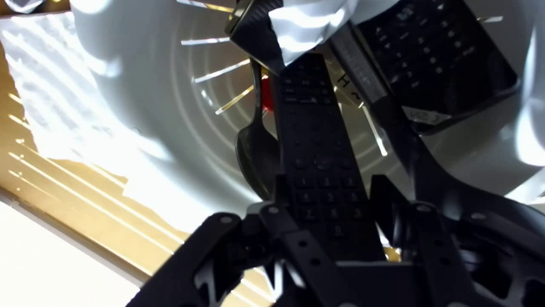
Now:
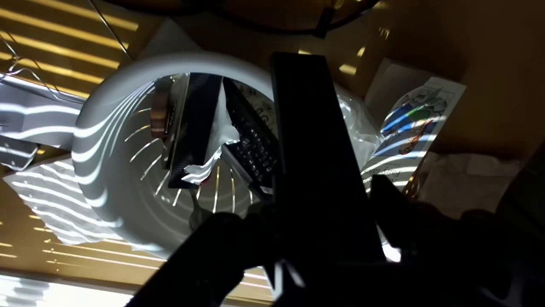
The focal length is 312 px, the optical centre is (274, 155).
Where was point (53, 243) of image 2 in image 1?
[26, 147]
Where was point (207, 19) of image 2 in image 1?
out of view
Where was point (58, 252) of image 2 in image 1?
[27, 163]
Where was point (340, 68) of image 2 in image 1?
out of view
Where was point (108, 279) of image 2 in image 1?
[77, 228]
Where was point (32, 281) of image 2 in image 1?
out of view
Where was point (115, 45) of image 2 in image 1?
out of view
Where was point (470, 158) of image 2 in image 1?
out of view
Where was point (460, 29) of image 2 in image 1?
out of view
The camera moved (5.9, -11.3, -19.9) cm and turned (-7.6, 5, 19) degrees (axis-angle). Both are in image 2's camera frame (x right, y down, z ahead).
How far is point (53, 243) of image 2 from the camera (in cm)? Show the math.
Same point in image 1: (26, 147)
Lens distortion: small
With the camera's turn undone = (26, 147) rotated by (7.6, -5, -19) degrees = (-15, 196)
Shift in x = -15 - 53 = -68 px
Pixels from centre = -15 - 274 = -289 px
Depth = (focal length * move right - pixels from centre * move ahead) / shift = (312 * 5.9 - (-289) * (-19.9)) / (-68) = (1840.8 - 5751.1) / (-68) = -3910.3 / (-68) = 57.5 cm
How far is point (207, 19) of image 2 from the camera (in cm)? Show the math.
Same point in image 1: out of view, so can't triangulate
Estimated depth: about 39.9 cm
